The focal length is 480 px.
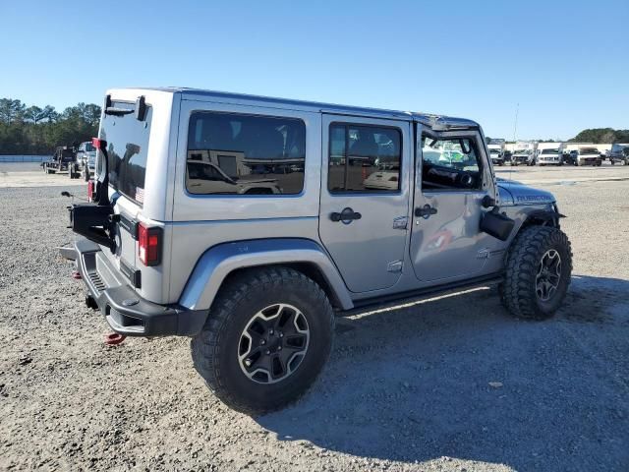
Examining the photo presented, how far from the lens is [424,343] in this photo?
4.33 metres

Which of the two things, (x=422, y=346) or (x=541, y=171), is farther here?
(x=541, y=171)

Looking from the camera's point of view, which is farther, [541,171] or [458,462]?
[541,171]

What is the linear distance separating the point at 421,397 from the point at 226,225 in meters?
1.82

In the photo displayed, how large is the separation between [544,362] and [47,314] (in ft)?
14.9

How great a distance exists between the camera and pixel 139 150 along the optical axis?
3.19 meters

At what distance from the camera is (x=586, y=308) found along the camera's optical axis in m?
5.31

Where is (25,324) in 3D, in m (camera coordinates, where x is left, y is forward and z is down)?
(2.64, 4.42, 0.81)

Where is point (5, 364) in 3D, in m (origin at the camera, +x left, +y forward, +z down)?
(2.36, 3.70, 0.98)

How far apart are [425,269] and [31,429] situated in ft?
10.0

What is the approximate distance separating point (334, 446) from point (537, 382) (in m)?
1.77

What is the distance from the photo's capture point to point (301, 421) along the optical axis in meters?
3.14

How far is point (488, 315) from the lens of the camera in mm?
5090

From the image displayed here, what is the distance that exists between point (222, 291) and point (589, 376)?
2915mm

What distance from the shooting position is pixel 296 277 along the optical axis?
320 cm

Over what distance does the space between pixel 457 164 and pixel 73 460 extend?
12.3ft

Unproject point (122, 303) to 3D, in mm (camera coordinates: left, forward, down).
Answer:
(1176, 2963, 412)

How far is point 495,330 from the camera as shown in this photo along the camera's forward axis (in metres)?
4.65

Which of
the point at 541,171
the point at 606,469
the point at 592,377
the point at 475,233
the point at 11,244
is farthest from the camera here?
the point at 541,171

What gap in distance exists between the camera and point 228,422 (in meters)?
3.10

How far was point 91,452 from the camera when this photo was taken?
2736mm

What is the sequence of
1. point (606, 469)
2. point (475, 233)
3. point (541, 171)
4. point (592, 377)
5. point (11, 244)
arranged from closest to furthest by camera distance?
point (606, 469)
point (592, 377)
point (475, 233)
point (11, 244)
point (541, 171)

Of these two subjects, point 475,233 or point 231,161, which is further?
point 475,233
